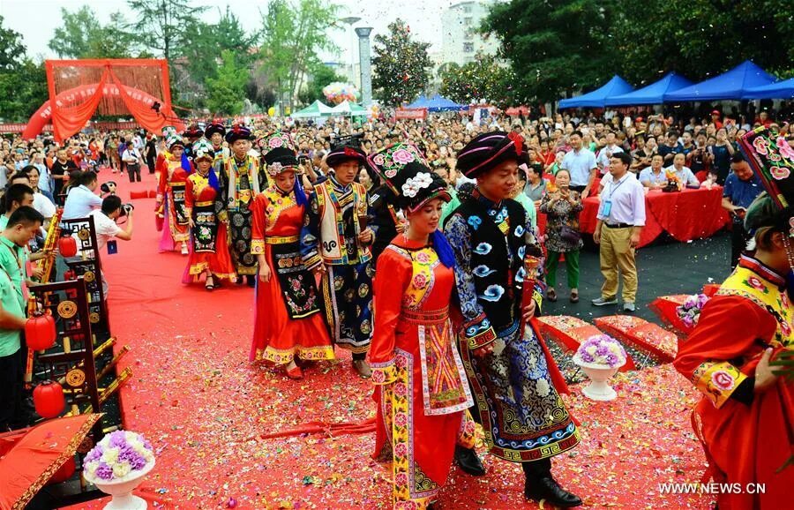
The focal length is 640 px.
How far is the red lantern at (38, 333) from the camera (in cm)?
373.2
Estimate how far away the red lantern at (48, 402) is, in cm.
365.2
